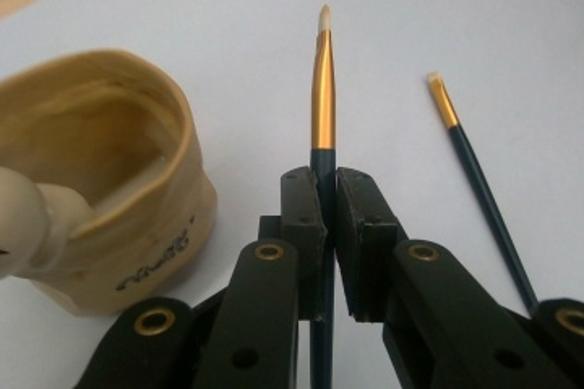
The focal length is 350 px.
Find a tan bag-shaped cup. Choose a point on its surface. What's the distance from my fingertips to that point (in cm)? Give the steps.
Where the fingertips would meet: pixel (318, 217), depth ≈ 11.4 cm
Tan bag-shaped cup: pixel (81, 198), depth ≈ 10.1 cm
Forward = object depth - fingertip depth = 10.1 - 11.4 = -1.3 cm
Right of the fingertips ≈ -6.9 cm
Down from the fingertips ≈ -0.6 cm
Distance = sqrt(forward^2 + right^2 + down^2) = sqrt((-1.3)^2 + (-6.9)^2 + (-0.6)^2) = 7.0 cm
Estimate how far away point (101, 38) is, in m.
0.22
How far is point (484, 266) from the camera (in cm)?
18.1
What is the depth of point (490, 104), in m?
0.23
